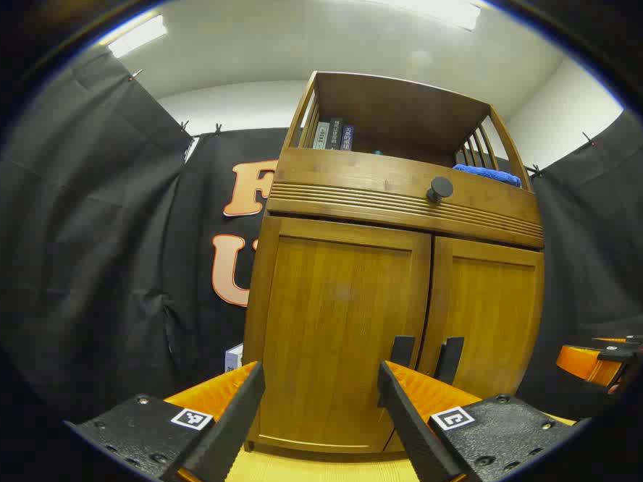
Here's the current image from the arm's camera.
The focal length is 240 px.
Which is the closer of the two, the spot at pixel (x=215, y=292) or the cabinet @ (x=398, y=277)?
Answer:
the cabinet @ (x=398, y=277)
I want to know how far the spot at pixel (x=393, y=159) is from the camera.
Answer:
0.390 m
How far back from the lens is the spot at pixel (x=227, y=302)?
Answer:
0.863 m
